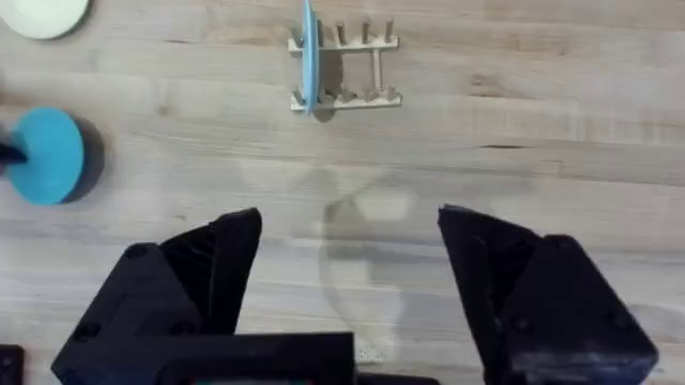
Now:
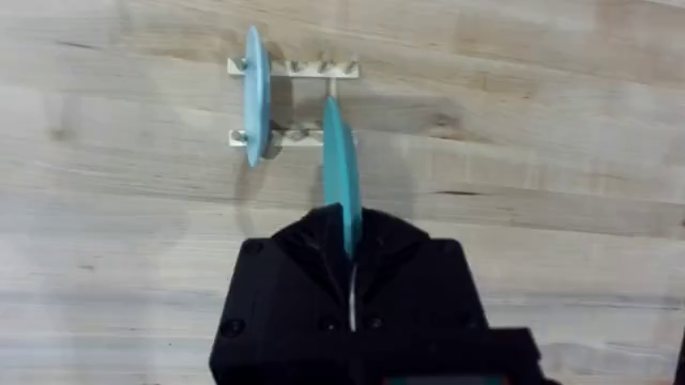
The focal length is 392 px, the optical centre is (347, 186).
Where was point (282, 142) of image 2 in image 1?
[334, 104]
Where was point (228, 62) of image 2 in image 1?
[289, 42]
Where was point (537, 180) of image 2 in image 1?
[583, 131]
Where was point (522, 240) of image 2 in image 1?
[574, 191]
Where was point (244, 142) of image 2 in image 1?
[303, 106]
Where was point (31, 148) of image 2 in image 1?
[143, 121]
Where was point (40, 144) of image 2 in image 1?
[149, 118]
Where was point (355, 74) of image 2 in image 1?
[395, 43]
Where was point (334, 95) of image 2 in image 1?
[377, 64]
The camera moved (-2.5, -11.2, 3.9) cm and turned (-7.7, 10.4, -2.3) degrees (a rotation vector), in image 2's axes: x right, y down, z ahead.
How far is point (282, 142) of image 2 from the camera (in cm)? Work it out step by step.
In image 1: (334, 104)
Lens distortion: small
With the camera's turn undone = (334, 104) rotated by (7.7, -10.4, 2.3) degrees = (264, 42)
Shift in y = 42 - 142 = -100 px
Pixels from centre = 42 - 186 = -144 px
Depth = (focal length * move down - pixels from centre * move ahead) / shift = (392 * (-11.2) - (-144) * 3.9) / (-100) = (-4390.4 - (-561.6)) / (-100) = -3828.8 / (-100) = 38.3 cm
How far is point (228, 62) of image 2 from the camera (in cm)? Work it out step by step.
In image 1: (289, 42)
Lens distortion: small
With the camera's turn undone = (289, 42) rotated by (7.7, -10.4, 2.3) degrees = (215, -34)
Shift in y = -34 - 62 = -96 px
Pixels from centre = -34 - 186 = -220 px
Depth = (focal length * move down - pixels from centre * move ahead) / shift = (392 * (-11.2) - (-220) * 3.9) / (-96) = (-4390.4 - (-858)) / (-96) = -3532.4 / (-96) = 36.8 cm
